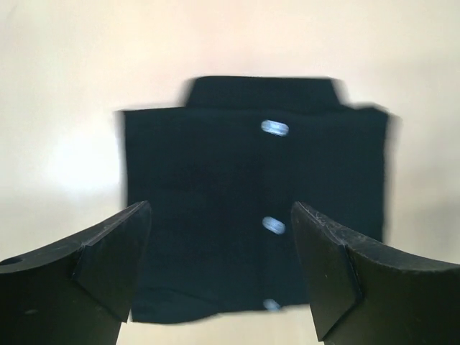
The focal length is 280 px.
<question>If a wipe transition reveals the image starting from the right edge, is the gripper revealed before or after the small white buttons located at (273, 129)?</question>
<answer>after</answer>
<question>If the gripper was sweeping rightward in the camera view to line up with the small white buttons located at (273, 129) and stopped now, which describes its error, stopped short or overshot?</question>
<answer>stopped short</answer>
